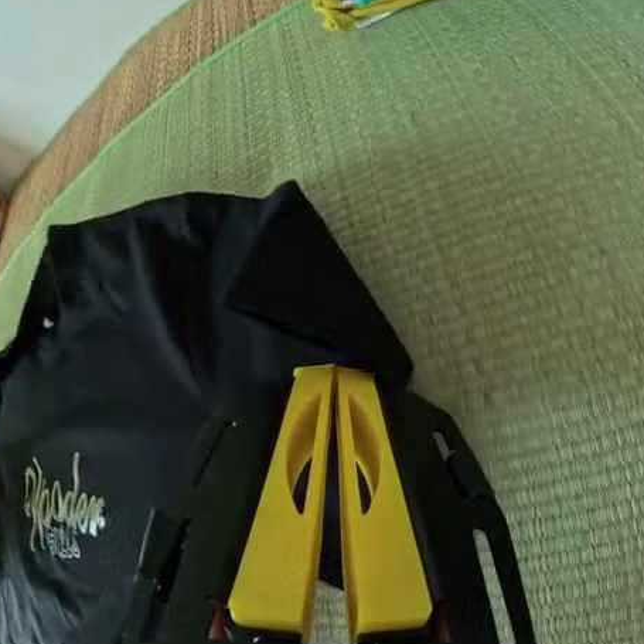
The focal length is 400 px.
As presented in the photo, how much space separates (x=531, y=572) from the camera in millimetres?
136

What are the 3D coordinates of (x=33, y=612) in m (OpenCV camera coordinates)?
(-0.326, 0.305, 0.291)

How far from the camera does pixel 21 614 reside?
11.88 inches

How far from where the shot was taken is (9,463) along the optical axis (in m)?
0.39

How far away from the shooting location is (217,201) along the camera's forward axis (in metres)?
0.30

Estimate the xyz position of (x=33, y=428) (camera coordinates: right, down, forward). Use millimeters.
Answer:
(-328, 108, 370)

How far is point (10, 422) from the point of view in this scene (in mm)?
412

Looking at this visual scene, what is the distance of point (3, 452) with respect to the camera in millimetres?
406

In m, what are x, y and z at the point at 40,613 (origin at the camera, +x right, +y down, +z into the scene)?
(-0.307, 0.296, 0.283)

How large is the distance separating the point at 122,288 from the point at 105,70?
0.55 meters

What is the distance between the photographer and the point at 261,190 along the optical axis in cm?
29.4

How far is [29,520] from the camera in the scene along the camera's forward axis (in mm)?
338

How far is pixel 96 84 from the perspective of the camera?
607mm
